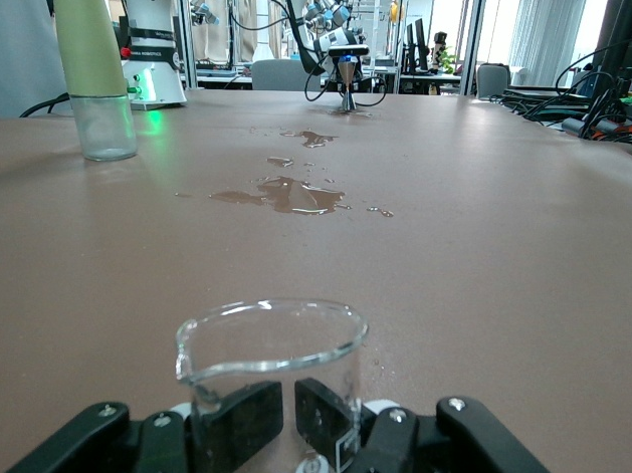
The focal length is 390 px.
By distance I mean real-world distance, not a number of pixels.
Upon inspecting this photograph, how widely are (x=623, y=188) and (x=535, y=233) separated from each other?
0.221 metres

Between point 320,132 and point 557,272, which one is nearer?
point 557,272

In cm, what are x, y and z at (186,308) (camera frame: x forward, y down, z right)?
(23.3, 4.3, -7.8)

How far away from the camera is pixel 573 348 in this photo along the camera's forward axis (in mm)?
206

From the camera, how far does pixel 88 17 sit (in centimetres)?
46.9

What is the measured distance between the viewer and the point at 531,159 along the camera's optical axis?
59.9cm

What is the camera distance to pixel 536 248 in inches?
12.41

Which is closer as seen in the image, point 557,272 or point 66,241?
point 557,272

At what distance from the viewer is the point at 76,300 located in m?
0.239

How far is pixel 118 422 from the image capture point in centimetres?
9.8

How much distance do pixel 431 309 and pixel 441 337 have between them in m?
0.027

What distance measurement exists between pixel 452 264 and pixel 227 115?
0.794 meters

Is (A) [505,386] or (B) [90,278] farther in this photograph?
(B) [90,278]

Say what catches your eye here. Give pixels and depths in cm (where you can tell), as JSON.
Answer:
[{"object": "clear glass beaker", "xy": [270, 367]}, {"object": "puddles", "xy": [285, 195], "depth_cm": 42.5}, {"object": "bottle", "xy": [95, 74], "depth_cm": 49.1}, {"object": "tabletop", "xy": [476, 245], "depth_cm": 32.0}]

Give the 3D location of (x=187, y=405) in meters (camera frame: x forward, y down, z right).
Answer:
(0.126, 0.055, -0.042)

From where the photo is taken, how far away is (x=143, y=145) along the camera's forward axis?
2.071 ft

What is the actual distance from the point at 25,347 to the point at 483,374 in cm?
23.4

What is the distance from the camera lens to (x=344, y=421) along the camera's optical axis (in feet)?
0.364
